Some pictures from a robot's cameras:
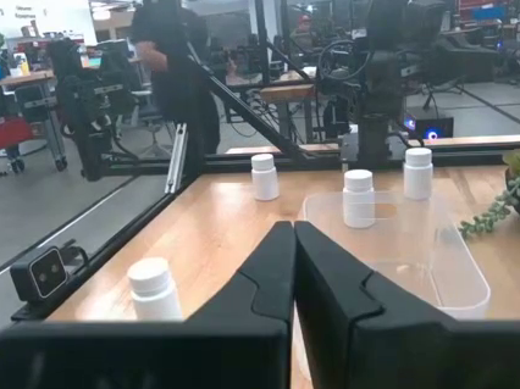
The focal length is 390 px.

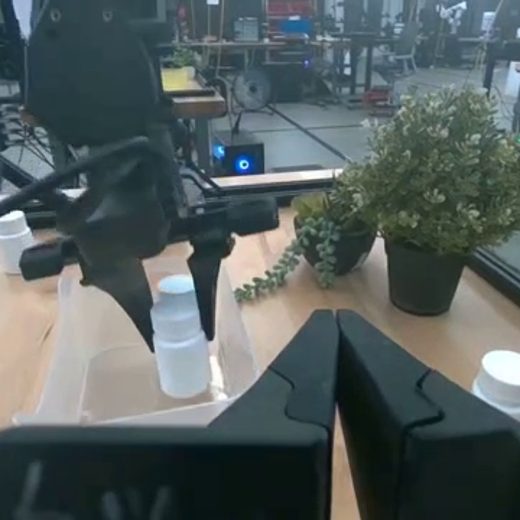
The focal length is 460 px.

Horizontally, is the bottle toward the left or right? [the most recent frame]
right
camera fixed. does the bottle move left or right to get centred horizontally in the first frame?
right
